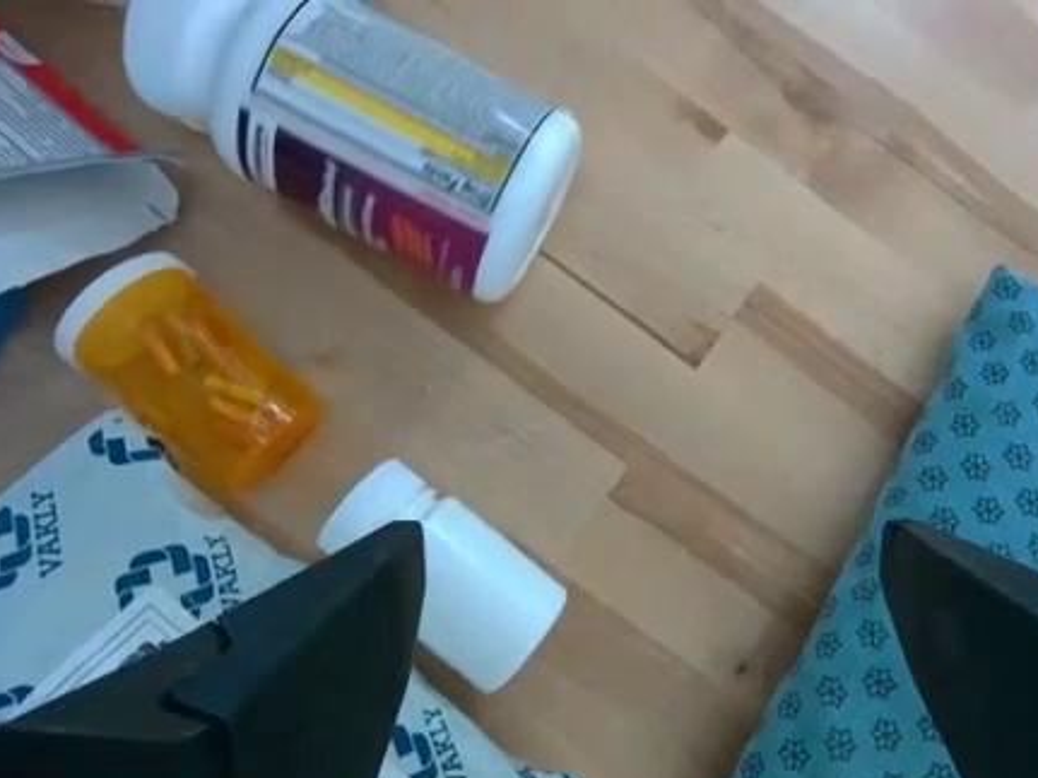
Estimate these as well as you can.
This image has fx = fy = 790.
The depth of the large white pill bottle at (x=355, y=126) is 8.6 in.
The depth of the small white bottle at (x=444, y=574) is 9.0 in.
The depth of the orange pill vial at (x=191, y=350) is 9.4 in.
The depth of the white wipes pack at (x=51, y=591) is 8.1 in.
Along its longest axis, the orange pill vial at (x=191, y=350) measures 2.7 in.
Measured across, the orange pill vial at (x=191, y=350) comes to 1.6 in.
